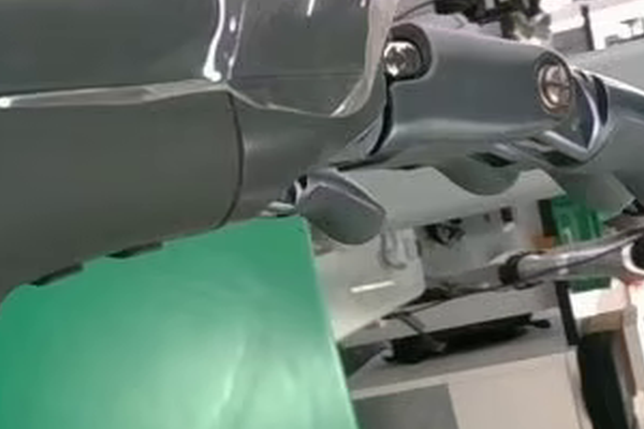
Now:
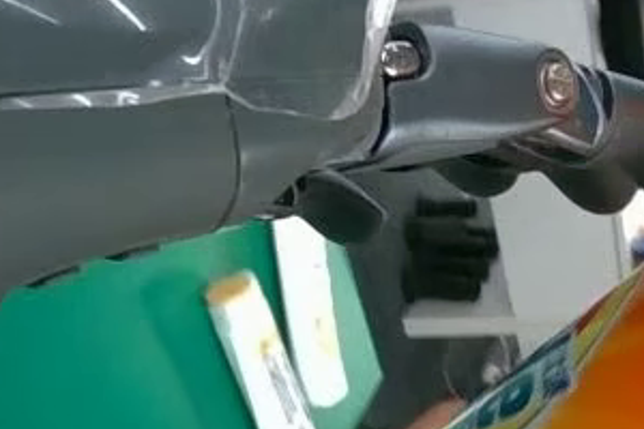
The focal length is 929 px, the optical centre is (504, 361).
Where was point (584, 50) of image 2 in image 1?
[571, 413]
